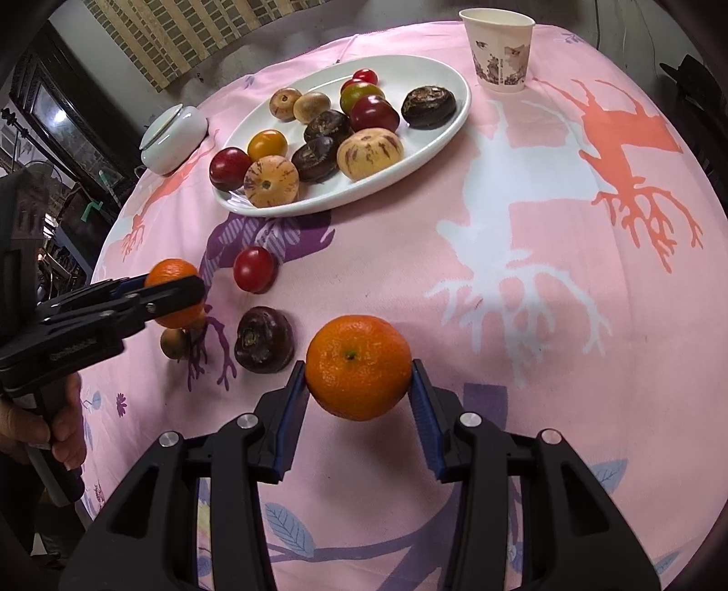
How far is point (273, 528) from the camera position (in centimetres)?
12.9

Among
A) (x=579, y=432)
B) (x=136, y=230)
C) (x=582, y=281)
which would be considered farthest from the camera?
(x=136, y=230)

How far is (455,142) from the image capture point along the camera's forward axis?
188 mm

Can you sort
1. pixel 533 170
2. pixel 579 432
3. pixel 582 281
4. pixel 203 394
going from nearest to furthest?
pixel 579 432 < pixel 582 281 < pixel 533 170 < pixel 203 394

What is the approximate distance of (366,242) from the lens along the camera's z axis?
0.598 feet

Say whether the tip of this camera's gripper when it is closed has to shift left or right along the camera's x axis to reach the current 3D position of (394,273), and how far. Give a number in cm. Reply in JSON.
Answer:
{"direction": "right", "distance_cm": 1.9}

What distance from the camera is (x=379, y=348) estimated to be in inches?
4.05

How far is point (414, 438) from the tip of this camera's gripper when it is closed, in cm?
4.5

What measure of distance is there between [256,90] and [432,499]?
0.577 metres

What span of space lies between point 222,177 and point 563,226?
10.20 inches

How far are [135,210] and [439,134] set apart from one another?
52.0cm

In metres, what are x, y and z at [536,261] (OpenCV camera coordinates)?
(0.100, -0.020, 0.136)

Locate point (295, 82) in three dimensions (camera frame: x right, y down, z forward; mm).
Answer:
(-83, -274, 272)

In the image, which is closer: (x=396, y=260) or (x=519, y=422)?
(x=519, y=422)

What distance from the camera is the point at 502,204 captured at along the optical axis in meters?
0.156

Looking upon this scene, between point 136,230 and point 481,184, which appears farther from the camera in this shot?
point 136,230

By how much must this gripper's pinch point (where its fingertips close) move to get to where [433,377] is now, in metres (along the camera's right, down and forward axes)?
(0.037, 0.005, 0.009)

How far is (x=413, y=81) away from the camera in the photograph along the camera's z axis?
226mm

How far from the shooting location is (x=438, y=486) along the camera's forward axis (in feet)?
0.381

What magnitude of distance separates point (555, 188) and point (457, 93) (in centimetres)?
11.8

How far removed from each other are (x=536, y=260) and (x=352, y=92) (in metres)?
0.205

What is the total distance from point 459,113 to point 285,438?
23.4 centimetres

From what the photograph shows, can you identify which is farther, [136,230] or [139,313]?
[136,230]

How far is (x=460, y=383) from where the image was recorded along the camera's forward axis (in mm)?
132

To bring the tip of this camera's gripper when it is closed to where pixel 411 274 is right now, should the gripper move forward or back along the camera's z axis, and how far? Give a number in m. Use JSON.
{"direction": "forward", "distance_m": 0.034}

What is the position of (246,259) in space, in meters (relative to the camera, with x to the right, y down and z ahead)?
(-0.080, -0.026, 0.182)

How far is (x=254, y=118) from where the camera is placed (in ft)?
0.892
